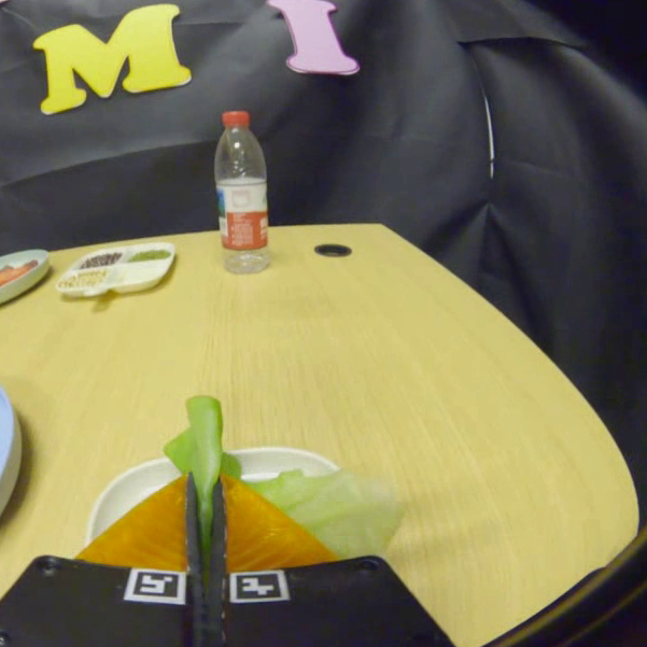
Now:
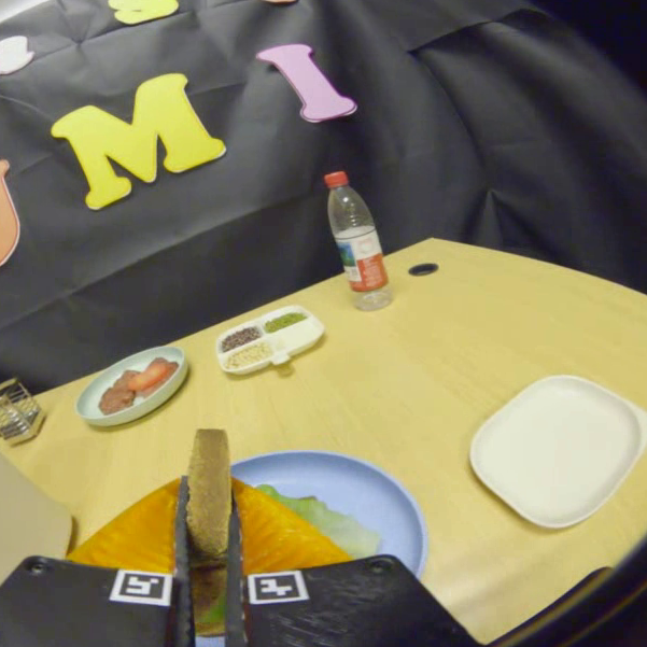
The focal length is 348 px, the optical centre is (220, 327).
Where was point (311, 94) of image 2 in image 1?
[309, 46]
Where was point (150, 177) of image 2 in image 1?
[106, 92]
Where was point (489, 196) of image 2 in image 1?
[484, 210]
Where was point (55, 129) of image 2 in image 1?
[37, 41]
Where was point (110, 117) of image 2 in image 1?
[89, 36]
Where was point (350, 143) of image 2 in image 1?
[339, 105]
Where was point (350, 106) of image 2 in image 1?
[351, 66]
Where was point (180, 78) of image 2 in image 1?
[173, 8]
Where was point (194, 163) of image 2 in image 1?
[152, 86]
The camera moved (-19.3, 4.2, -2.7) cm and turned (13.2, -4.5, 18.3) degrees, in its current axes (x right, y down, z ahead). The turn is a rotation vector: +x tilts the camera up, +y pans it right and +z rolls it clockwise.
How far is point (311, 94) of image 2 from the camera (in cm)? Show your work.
In image 1: (309, 46)
Lens distortion: too large to triangulate
Estimated depth ≈ 65.2 cm
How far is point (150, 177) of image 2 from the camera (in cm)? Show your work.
In image 1: (106, 92)
Lens distortion: too large to triangulate
Estimated depth ≈ 72.3 cm
